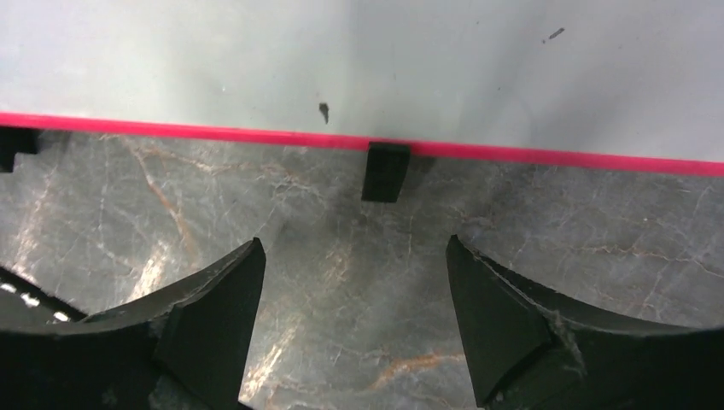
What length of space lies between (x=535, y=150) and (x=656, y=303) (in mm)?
102

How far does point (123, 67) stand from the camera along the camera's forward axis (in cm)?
10.5

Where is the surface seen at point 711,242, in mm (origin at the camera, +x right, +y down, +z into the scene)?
(139, 14, 145)

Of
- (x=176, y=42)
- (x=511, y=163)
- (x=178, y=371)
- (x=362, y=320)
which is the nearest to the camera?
(x=178, y=371)

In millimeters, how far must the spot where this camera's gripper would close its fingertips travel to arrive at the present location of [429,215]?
33

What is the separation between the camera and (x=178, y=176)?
158mm

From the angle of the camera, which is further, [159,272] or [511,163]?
[159,272]

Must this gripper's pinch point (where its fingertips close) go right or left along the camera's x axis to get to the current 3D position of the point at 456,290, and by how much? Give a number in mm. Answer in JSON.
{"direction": "right", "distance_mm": 38}

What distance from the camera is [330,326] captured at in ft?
0.57

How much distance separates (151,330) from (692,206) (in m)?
0.18

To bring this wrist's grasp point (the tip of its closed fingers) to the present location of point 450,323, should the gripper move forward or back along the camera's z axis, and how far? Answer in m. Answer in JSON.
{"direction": "forward", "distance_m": 0.018}

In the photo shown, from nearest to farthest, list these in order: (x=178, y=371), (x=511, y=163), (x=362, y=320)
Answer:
(x=178, y=371)
(x=511, y=163)
(x=362, y=320)

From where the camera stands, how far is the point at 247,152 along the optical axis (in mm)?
152

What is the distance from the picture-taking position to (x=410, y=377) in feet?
0.59

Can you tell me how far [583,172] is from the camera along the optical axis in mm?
141

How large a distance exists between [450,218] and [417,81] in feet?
0.23

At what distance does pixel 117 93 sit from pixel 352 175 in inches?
3.31

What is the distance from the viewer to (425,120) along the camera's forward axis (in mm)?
109

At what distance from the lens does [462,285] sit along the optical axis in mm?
129

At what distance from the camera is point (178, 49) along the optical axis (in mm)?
99

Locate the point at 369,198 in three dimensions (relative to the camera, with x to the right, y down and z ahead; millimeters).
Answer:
(3, -3, 133)

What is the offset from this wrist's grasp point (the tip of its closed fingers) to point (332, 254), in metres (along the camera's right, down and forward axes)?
(-0.011, 0.005, 0.013)

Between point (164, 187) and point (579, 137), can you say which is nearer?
point (579, 137)

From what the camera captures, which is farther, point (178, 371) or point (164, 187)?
point (164, 187)

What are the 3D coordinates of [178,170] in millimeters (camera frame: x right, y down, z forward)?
(-78, -15, 157)

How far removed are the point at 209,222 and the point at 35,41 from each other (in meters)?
0.09
